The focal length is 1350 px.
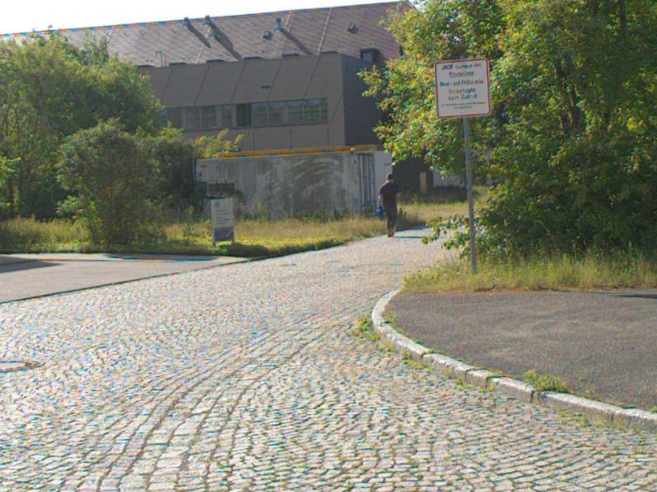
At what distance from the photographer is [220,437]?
29.0 ft

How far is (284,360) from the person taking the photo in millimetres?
12406

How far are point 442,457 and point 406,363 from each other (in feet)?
12.8

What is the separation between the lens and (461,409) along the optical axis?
9.19 meters

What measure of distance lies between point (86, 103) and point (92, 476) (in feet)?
140

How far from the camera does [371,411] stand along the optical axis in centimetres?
934

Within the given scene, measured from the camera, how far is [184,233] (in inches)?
1555

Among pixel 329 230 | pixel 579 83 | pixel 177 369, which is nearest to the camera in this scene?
pixel 177 369

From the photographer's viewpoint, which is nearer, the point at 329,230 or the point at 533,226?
the point at 533,226

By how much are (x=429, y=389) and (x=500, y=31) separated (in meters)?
11.8

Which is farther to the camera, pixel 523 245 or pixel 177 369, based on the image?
pixel 523 245

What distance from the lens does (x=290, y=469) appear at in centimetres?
754

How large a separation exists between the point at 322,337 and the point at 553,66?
8128mm

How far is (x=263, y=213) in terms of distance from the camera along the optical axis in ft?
156

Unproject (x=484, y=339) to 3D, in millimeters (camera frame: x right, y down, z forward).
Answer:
(1408, 806, 12134)

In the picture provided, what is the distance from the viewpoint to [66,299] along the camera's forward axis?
2062 centimetres

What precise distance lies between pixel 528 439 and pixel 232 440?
188 centimetres

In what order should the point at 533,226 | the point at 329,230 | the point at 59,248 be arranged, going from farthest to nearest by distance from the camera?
the point at 329,230, the point at 59,248, the point at 533,226

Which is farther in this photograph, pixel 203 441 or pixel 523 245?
pixel 523 245

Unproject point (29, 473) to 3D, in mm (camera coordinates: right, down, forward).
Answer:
(-1696, 1232, 7772)

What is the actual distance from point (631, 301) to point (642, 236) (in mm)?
4253

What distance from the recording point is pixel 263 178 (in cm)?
4753

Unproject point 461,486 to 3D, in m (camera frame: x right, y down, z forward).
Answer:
(0.68, 1.17, 6.87)
